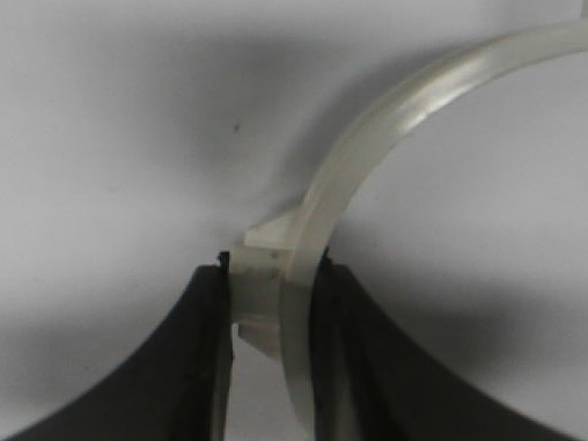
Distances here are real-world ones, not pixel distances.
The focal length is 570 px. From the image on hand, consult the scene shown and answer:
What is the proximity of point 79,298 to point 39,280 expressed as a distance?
0.010 meters

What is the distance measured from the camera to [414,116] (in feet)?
0.391

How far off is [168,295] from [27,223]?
0.039 m

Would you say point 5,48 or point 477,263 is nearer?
point 5,48

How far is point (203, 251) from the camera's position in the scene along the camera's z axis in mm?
146

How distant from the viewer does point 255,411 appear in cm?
15.7

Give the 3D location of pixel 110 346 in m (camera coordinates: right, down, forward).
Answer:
(-0.047, 0.032, 0.146)

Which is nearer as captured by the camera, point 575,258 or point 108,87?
point 108,87

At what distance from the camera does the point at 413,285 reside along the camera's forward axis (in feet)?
0.522

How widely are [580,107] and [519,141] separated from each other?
0.78 inches

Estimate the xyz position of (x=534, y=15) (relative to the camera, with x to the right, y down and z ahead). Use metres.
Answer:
(0.064, -0.055, 0.152)

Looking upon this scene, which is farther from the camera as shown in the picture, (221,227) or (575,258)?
(575,258)

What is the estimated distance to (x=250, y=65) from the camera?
0.140m

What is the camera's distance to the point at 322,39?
0.142 metres

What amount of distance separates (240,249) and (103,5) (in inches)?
2.63

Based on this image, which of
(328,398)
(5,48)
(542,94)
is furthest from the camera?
(542,94)

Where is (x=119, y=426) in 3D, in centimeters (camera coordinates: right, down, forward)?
(-2.0, 2.3, 6.6)

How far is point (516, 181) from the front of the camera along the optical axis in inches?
6.28

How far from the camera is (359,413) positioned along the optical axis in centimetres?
8.2

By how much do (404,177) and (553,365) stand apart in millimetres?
71

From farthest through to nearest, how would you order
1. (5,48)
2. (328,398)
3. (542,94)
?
(542,94)
(5,48)
(328,398)

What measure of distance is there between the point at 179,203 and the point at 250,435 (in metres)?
0.066

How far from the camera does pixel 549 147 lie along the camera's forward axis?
160 mm
